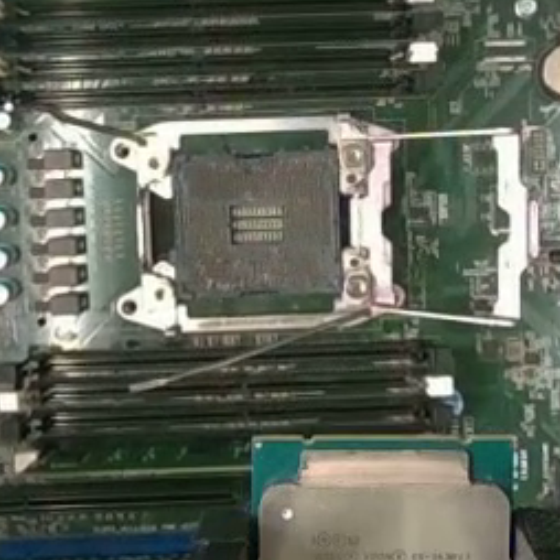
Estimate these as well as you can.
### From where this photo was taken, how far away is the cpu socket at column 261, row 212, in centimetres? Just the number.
31.3

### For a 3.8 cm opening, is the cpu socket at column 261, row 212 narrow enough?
No.

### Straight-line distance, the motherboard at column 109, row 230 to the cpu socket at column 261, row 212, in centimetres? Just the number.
5.6

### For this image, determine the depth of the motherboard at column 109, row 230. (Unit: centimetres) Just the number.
31.5

